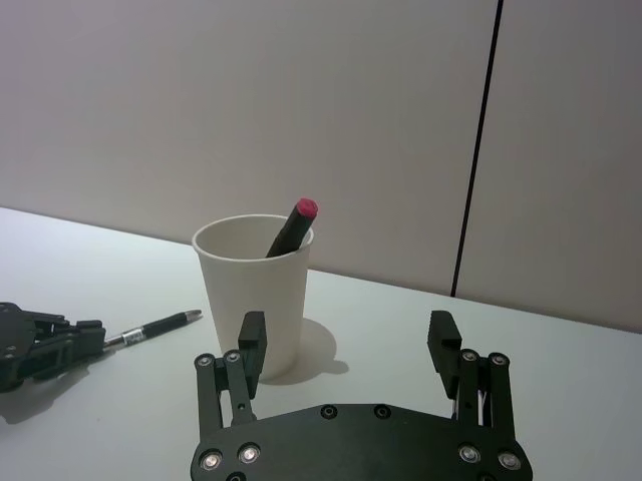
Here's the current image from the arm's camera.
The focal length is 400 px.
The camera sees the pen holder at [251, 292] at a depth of 0.27 meters.
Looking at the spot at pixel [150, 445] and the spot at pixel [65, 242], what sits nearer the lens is the spot at pixel [150, 445].
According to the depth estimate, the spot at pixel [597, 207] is 0.35 meters from the camera.
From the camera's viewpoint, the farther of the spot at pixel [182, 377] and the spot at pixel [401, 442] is the spot at pixel [182, 377].
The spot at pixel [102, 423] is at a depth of 0.27 meters.
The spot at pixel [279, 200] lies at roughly 0.47 meters from the camera.
